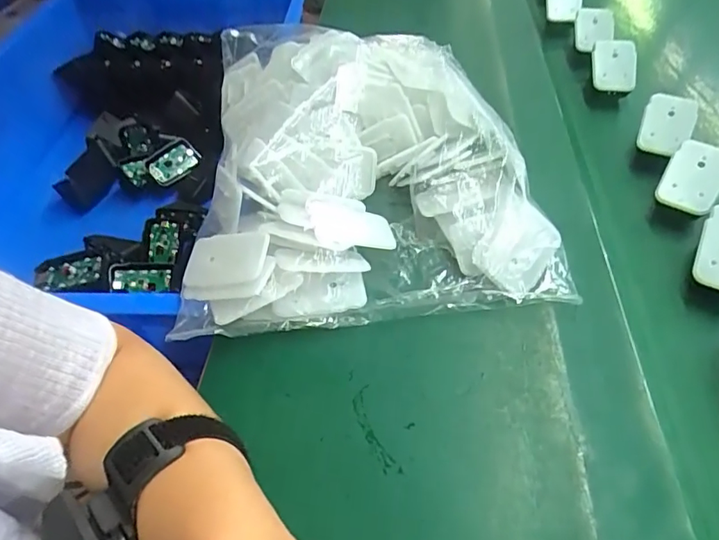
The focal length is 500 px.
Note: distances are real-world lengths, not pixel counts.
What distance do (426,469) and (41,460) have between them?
0.665 ft

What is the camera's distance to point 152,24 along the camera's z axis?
2.462 ft

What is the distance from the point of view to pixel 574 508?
276mm

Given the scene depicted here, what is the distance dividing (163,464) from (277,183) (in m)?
0.221

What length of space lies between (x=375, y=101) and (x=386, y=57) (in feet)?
0.163

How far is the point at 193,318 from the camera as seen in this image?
365 mm

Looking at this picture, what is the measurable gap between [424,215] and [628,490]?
0.770ft

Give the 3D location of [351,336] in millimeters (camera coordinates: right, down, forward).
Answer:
(-6, 47, 356)

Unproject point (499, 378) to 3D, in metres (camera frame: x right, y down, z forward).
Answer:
(0.093, 0.072, 0.330)

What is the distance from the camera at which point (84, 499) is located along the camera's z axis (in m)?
0.253

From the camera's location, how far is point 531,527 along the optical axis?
0.900 feet

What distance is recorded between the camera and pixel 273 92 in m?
0.460

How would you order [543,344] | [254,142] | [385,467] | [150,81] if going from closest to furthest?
1. [385,467]
2. [543,344]
3. [254,142]
4. [150,81]

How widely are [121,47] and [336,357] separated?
25.02 inches

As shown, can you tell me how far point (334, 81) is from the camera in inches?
17.32

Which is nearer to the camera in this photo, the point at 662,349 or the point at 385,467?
the point at 385,467

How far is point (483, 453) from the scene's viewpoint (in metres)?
0.303

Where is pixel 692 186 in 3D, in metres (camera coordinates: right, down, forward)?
(0.266, -0.067, 0.398)

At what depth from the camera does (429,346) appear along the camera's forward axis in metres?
0.350

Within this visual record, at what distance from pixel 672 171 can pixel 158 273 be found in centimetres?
49.2

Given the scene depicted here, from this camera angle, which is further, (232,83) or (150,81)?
(150,81)

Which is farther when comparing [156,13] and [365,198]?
[156,13]

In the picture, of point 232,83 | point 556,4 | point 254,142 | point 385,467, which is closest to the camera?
point 385,467
